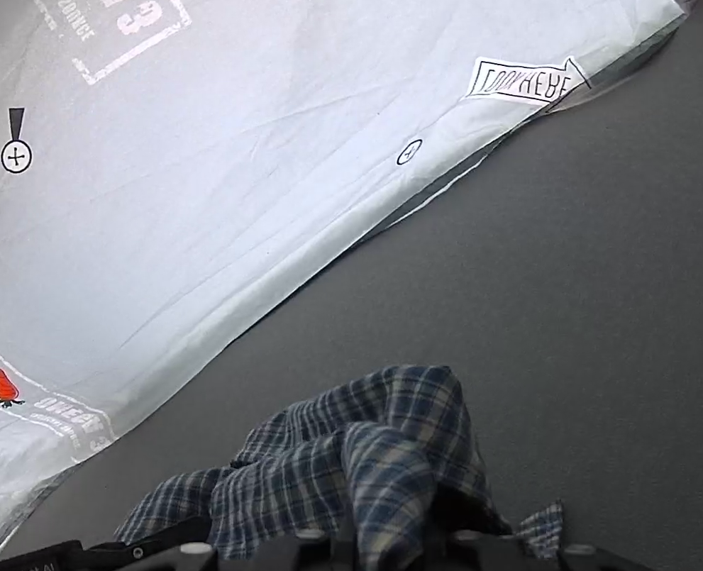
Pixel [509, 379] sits 279 millimeters from the camera.
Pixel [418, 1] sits 357 millimeters from the camera.
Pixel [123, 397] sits 534 millimeters from the camera.
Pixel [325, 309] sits 457 millimeters from the camera.
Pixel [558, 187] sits 370 millimeters from the camera.
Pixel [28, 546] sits 576 millimeters from the camera.
